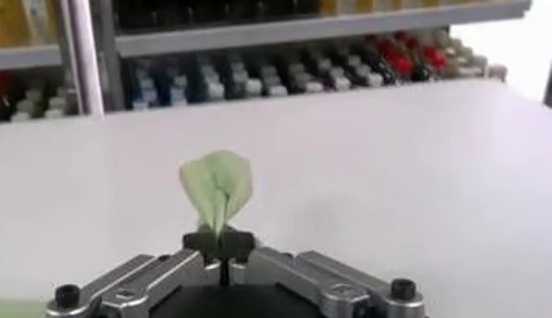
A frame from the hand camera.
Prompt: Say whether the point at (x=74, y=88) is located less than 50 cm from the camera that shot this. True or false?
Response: False.

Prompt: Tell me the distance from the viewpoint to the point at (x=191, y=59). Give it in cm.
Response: The depth is 124.7 cm.

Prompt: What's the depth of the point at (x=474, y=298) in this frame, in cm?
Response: 30.2 cm.

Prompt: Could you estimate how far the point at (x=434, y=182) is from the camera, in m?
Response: Approximately 0.402 m.

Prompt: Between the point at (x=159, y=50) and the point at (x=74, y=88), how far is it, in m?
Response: Roughly 0.188 m.

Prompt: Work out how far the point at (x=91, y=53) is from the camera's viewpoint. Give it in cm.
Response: I'd say 87.8 cm.

